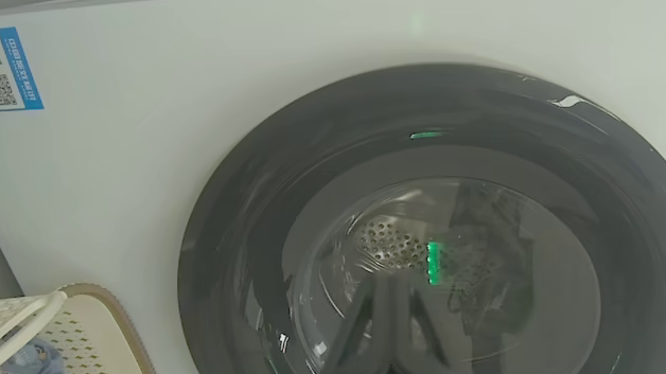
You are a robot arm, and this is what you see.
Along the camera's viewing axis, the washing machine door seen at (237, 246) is 47.0 cm out.
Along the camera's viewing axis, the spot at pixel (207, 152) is 47.5 cm out.
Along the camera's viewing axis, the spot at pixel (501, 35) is 38.6 cm out.
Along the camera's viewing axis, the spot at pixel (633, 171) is 36.9 cm out.
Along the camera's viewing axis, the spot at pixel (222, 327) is 50.5 cm out.
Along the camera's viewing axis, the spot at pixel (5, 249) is 57.0 cm out.
